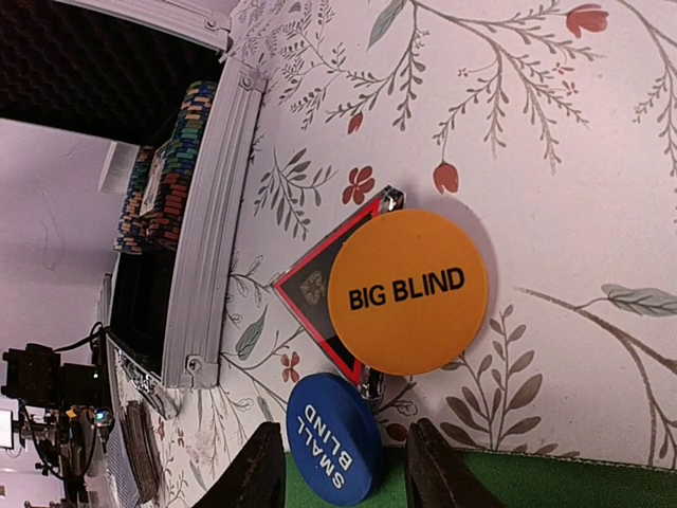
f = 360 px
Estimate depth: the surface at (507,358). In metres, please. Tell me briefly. It's 0.084 meters away.
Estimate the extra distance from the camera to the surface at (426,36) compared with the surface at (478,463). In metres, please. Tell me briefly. Roughly 0.049 meters.
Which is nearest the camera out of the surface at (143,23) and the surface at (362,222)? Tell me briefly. I'd say the surface at (362,222).
